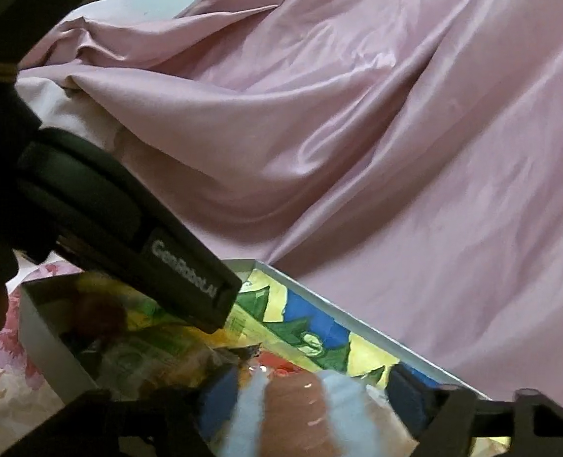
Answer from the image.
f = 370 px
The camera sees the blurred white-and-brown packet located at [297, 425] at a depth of 11 centimeters.
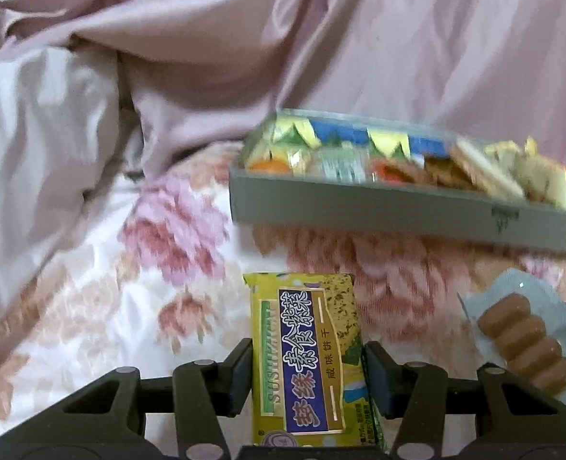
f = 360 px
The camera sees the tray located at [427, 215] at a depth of 22 centimeters.
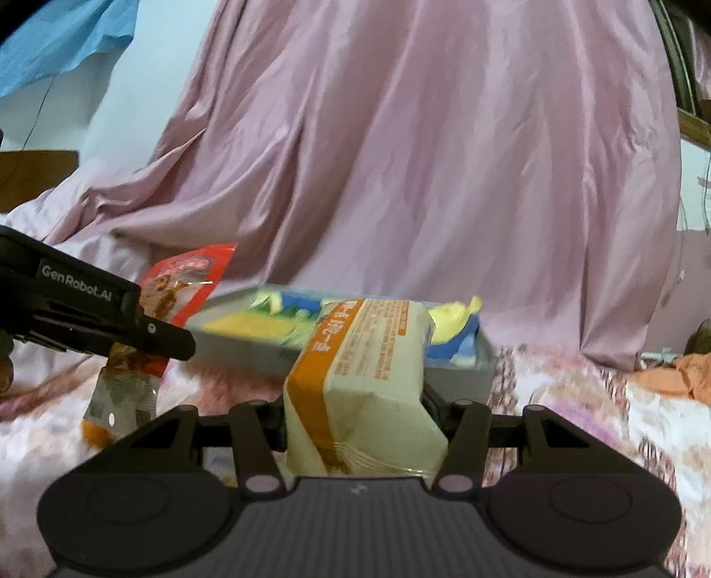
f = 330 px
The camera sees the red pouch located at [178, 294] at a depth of 19 centimeters.
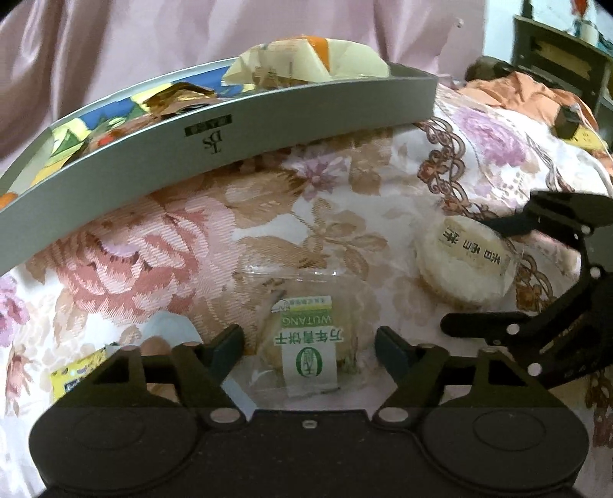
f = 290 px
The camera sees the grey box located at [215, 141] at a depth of 13 centimeters.
